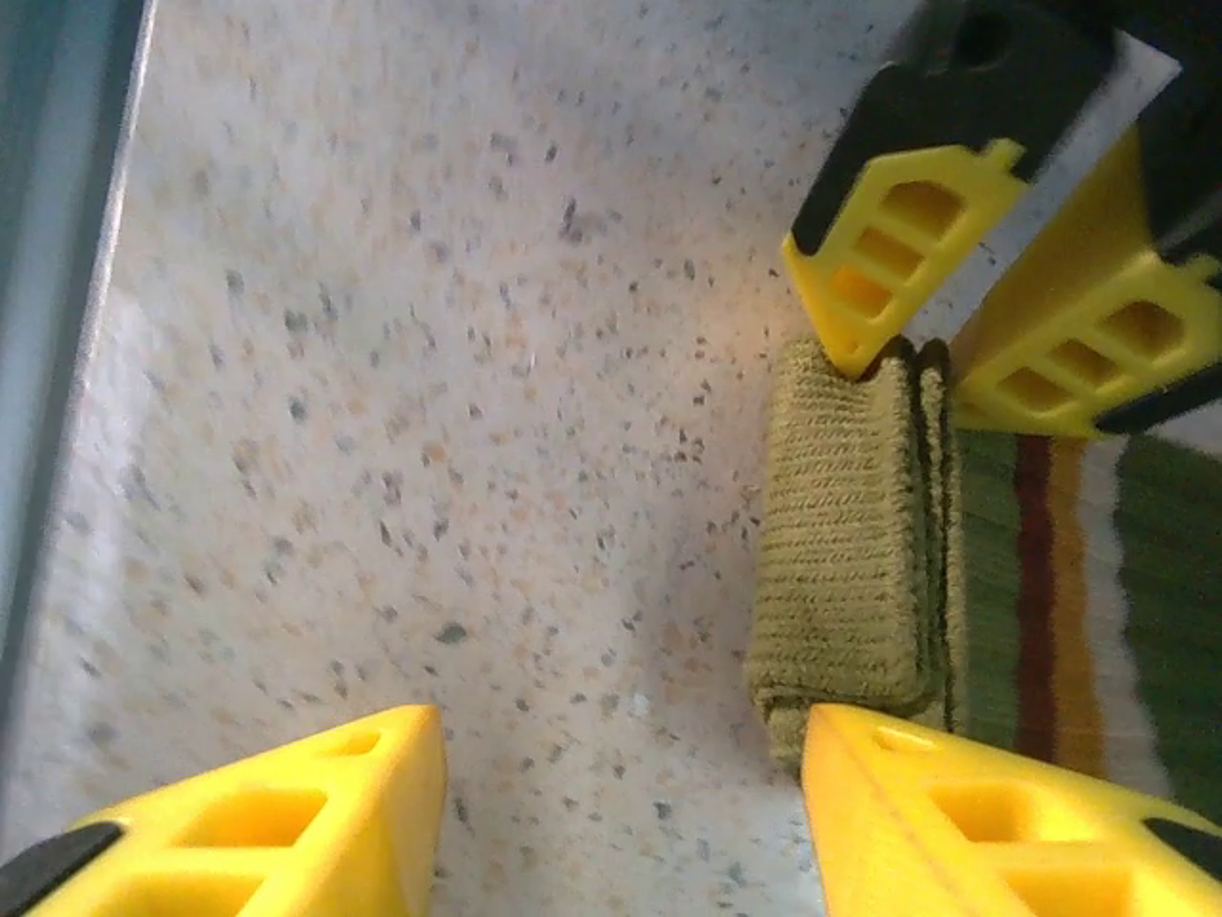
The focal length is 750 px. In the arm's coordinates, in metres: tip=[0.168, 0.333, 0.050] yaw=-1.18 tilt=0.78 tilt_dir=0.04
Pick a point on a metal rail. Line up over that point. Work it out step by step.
Metal rail: pixel (58, 289)
Where the gripper would land: (550, 724)
Offset right in the picture ≈ -0.086 m
Offset up in the picture ≈ 0.071 m
Picture right, in the arm's axes = (cos(yaw), sin(yaw)) = (cos(-1.18), sin(-1.18)) = (0.381, -0.925)
Picture up, in the arm's axes = (-sin(yaw), cos(yaw)) = (0.925, 0.381)
Move = offset right × picture right + offset up × picture up = -0.086 × (0.381, -0.925) + 0.071 × (0.925, 0.381) = (0.033, 0.107) m
New position = tip + move = (0.168, 0.333) + (0.033, 0.107) = (0.201, 0.440) m
Length of the move = √(0.033² + 0.107²) = 0.112 m
Lined up before moving (within 0.02 m)? 0.112 ≥ 0.02, so no
